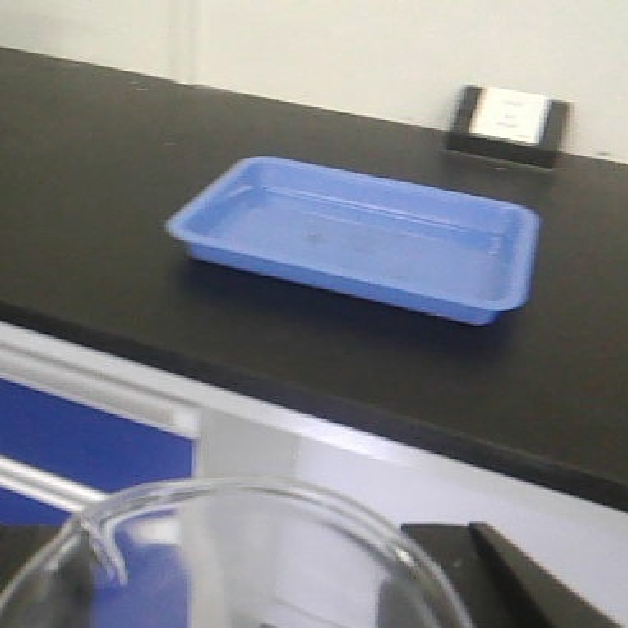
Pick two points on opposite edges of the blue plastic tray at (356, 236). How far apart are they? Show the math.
Physical size ≈ 33.3 cm
Endpoints: (189, 203), (531, 271)
Size in the image = √((531 − 189)² + (271 − 203)²) = 349 px
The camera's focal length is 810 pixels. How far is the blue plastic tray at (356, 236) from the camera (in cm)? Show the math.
Depth = focal length × physical size ÷ size in the image = 810 × 33.3 ÷ 349 = 77.3 cm
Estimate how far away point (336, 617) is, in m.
0.12
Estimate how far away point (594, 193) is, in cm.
100.7
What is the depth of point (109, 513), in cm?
11.5
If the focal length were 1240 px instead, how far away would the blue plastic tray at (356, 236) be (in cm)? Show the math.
Depth = focal length × physical size ÷ size in the image = 1240 × 33.3 ÷ 349 = 118.3 cm
